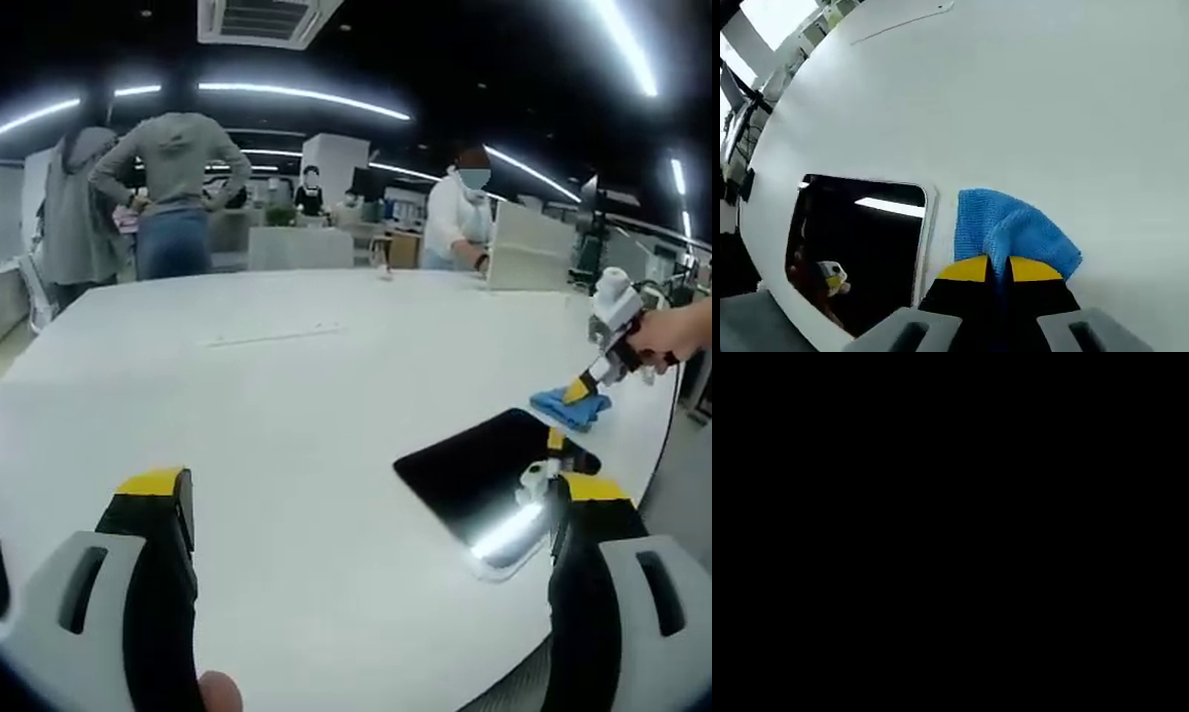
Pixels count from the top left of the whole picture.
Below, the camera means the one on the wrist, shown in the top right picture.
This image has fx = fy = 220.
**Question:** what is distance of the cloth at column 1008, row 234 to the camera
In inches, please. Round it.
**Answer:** Estimated at 4 in.

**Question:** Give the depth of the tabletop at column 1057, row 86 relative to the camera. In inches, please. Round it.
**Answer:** Depth: 7 in.

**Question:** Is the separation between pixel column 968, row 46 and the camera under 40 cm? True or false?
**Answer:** True

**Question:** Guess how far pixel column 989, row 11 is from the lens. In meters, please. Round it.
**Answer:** It's roughly 0.27 m from the lens.

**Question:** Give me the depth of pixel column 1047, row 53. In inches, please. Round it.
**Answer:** It's about 8 in away.

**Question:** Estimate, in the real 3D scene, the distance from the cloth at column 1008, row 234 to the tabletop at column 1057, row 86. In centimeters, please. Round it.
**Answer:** Estimated: 15 cm.

